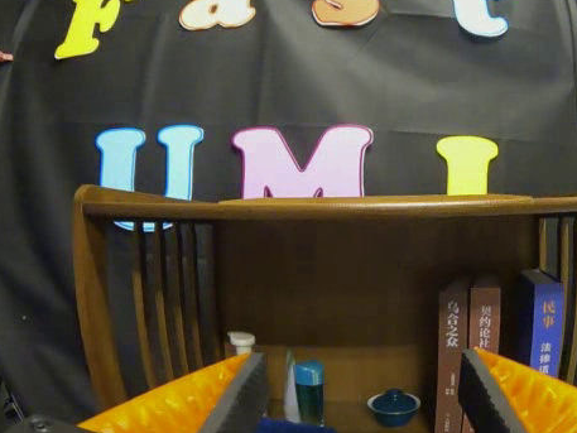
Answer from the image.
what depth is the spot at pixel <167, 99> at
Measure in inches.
Roughly 40.4 in.
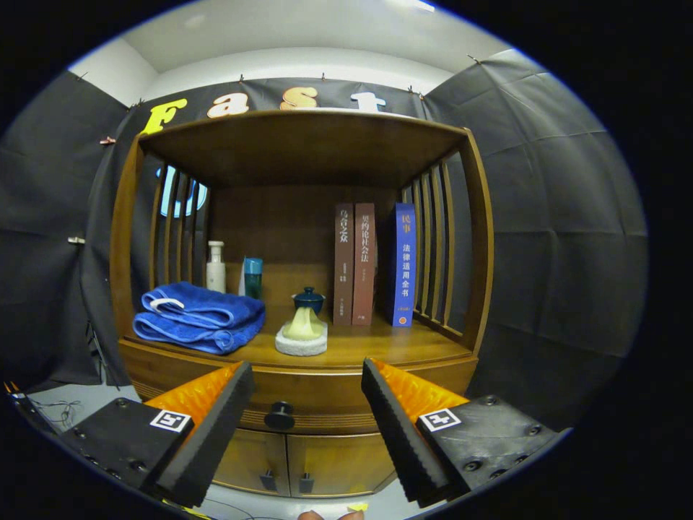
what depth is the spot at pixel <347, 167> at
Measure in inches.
Roughly 18.9 in.
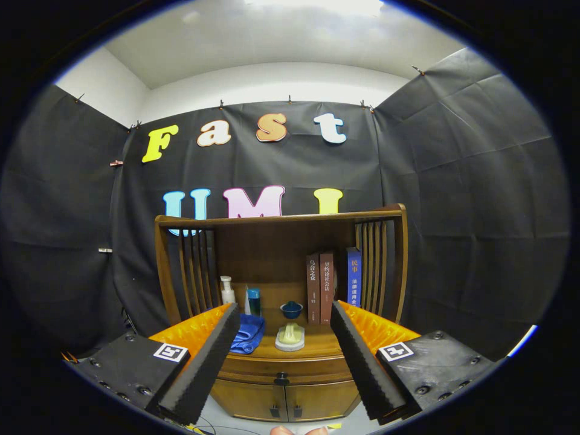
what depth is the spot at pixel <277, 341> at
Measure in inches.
Roughly 16.3 in.
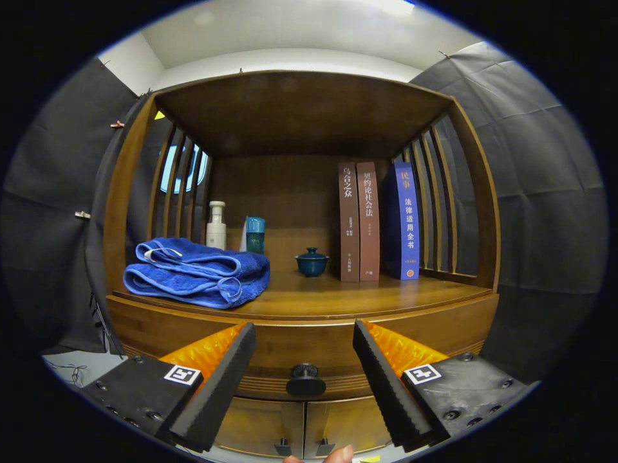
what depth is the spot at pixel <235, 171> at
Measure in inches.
Roughly 21.8 in.
